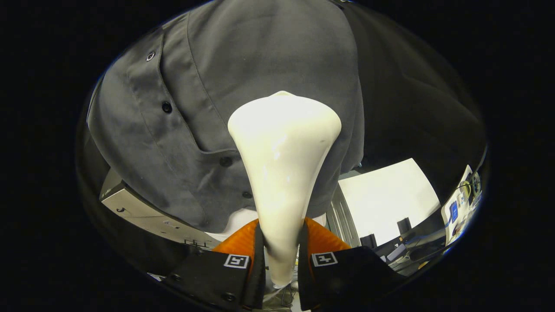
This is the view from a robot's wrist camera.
> Is the surface at (x=245, y=209) nearer to the camera than the surface at (x=200, y=210), or the other way round? Answer in JSON.
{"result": "surface at (x=200, y=210)"}
> What distance separates the surface at (x=225, y=249) from the camera (inches)? Answer in JSON.
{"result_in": 2.7}
> Depth order question: does the surface at (x=239, y=245) come after the surface at (x=364, y=241) going away from the camera? Answer in JSON.
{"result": false}
> i need the depth for the surface at (x=238, y=205)
Answer in inches. Answer in JSON.
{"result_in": 9.1}
> In three-dimensional space, how far apart are the surface at (x=225, y=249) and the surface at (x=252, y=210) (inches)? Answer in JSON.
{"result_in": 7.5}
> At what distance from the camera does the surface at (x=252, y=210) appear (inches)? Answer in JSON.
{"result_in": 9.9}
